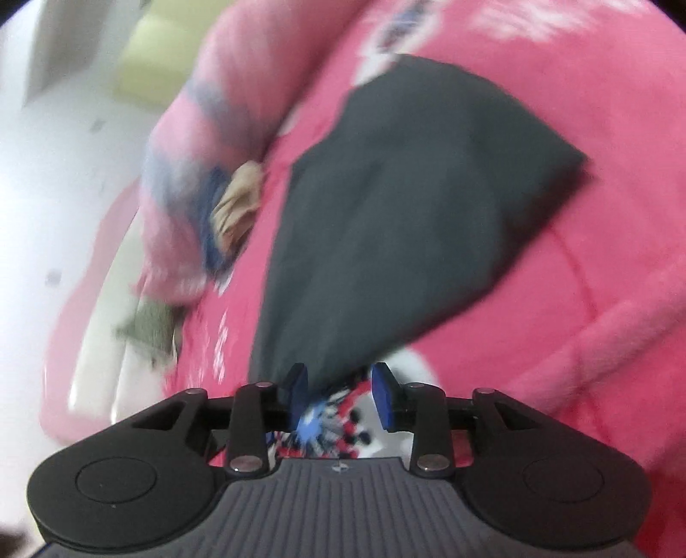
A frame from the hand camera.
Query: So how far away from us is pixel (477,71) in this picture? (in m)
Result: 0.175 metres
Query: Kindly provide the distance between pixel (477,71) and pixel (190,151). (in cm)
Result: 69.3 centimetres
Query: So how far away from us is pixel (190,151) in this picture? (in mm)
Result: 659 millimetres
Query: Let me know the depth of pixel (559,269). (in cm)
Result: 10.2 centimetres
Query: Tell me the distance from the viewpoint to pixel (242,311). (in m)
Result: 0.474 metres
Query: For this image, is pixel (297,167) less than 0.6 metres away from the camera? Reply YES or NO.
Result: YES
